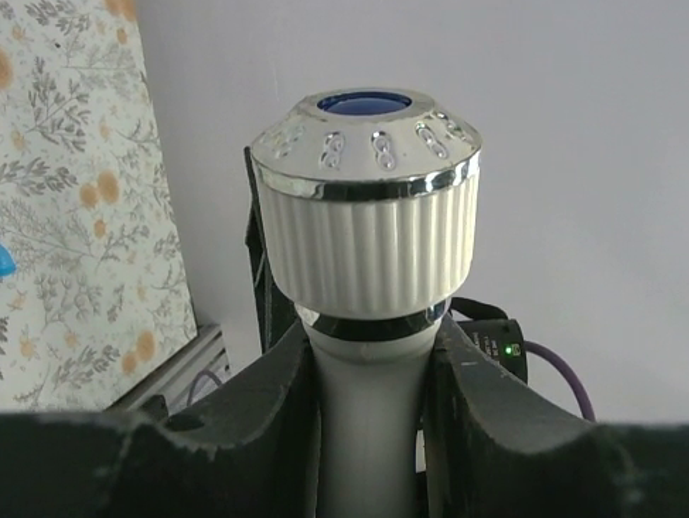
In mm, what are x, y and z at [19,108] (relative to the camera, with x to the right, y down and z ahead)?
(-312, -145, 545)

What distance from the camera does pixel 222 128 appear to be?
0.836 metres

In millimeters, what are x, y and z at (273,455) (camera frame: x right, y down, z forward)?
(-10, 28, 82)

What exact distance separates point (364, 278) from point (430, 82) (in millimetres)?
733

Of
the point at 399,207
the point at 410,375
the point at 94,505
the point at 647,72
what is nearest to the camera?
the point at 94,505

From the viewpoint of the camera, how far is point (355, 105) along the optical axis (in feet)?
0.316

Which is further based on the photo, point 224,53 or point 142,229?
point 224,53

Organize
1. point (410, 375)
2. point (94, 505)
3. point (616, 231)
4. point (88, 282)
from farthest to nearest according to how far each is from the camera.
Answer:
point (616, 231), point (88, 282), point (410, 375), point (94, 505)

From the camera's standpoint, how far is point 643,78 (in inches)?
28.16

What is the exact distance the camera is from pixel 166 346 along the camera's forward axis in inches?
30.17

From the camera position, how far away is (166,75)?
82.6 cm

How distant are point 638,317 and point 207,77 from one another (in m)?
0.735

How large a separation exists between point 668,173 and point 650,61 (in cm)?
15.6

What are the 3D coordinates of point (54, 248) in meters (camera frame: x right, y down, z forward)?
(-0.292, -0.011, 0.577)

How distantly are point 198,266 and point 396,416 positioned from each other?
831 millimetres

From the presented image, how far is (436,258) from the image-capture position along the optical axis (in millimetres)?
92

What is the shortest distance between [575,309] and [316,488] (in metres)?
0.788

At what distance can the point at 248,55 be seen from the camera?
2.634ft

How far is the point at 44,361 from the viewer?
21.76 inches

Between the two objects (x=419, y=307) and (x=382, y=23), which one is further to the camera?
(x=382, y=23)

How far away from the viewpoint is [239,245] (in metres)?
0.884

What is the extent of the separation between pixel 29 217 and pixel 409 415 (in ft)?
1.782

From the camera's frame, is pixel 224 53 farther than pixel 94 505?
Yes
